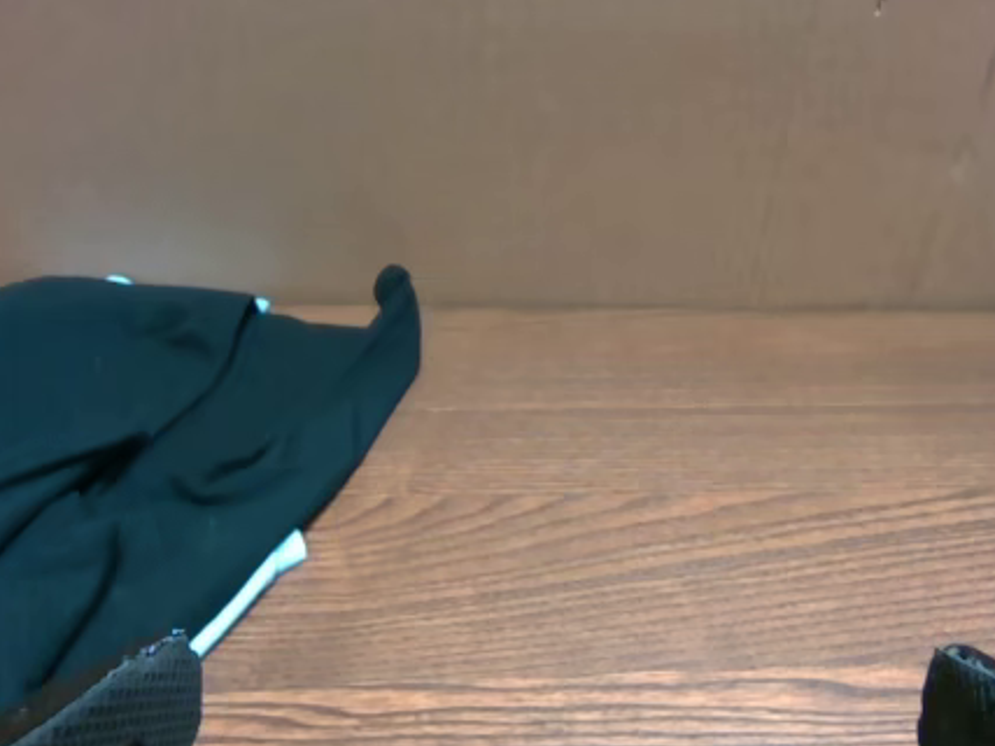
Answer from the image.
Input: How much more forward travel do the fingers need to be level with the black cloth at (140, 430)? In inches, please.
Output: 11 inches
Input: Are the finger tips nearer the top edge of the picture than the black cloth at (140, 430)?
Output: no
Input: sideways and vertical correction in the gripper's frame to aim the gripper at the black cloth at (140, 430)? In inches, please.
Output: left: 9 inches, then down: 4 inches
